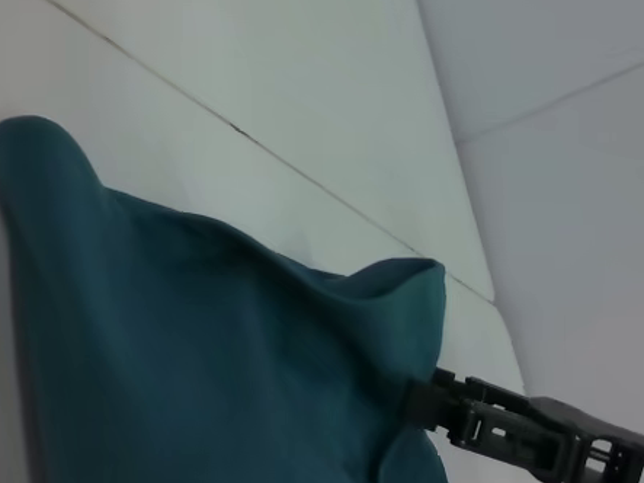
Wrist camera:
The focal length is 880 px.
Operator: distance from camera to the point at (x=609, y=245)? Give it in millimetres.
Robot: It's roughly 853mm from the lens.
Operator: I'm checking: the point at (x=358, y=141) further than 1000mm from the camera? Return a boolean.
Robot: False
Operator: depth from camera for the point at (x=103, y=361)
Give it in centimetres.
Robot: That's 29.3cm.
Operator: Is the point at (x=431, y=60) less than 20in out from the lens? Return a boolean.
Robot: False
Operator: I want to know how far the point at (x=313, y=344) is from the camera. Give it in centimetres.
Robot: It's 42.4cm away.
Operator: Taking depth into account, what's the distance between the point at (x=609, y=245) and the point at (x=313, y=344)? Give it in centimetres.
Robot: About 51.0cm apart.
